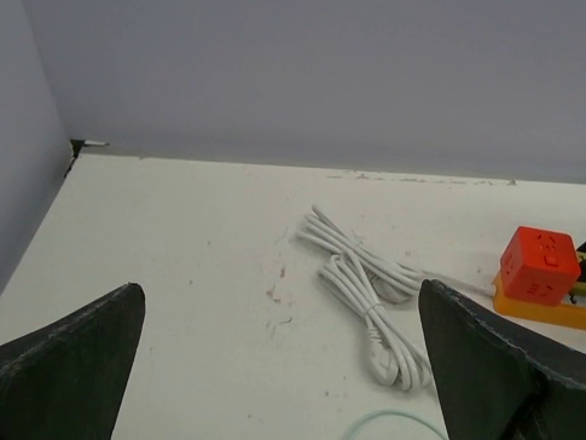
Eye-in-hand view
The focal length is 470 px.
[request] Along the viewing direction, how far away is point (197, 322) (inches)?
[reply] 20.2 inches
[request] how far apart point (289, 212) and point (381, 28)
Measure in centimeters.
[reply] 26.4 centimeters
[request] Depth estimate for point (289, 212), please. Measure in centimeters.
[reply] 63.8 centimeters
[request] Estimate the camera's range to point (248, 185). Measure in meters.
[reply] 0.670 meters
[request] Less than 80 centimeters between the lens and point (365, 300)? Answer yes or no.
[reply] yes
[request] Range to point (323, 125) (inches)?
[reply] 27.2 inches
